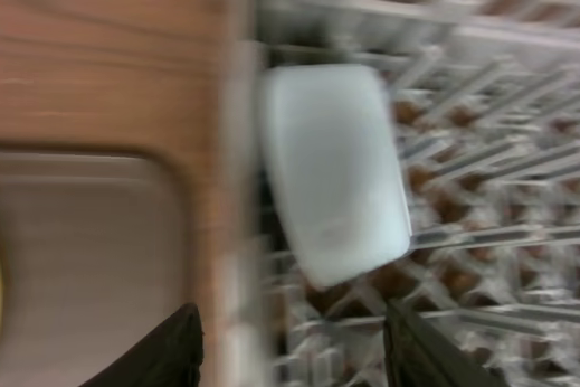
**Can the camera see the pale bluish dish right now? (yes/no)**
yes

